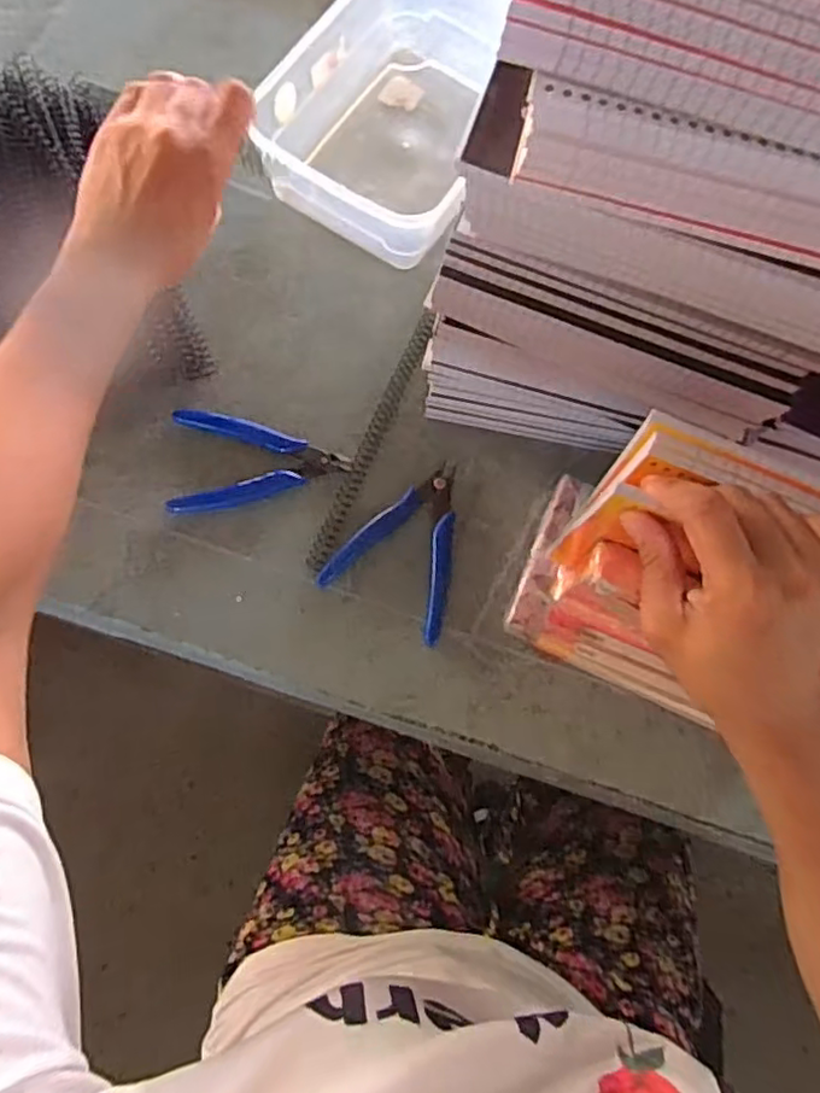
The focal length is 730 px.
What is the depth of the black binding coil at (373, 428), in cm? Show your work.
Edges: (430, 312), (312, 573)
Physical size parallel to the image plane ≈ 19.9 cm
Apparent size = √((430 − 312)² + (573 − 312)²) = 286 px
Distance from the camera = focal length × physical size ÷ apparent size = 730 × 19.9 ÷ 286 = 50.8 cm
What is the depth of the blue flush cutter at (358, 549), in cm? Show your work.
Edges: (434, 472), (434, 647)
Physical size parallel to the image plane ≈ 11.6 cm
Apparent size = 647 − 472 = 175 px
Distance from the camera = focal length × physical size ÷ apparent size = 730 × 11.6 ÷ 175 = 48.4 cm
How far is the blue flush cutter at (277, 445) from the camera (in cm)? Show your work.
Edges: (166, 508), (350, 463)
Physical size parallel to the image plane ≈ 13.0 cm
Apparent size = √((350 − 166)² + (508 − 463)²) = 189 px
Distance from the camera = focal length × physical size ÷ apparent size = 730 × 13.0 ÷ 189 = 50.2 cm
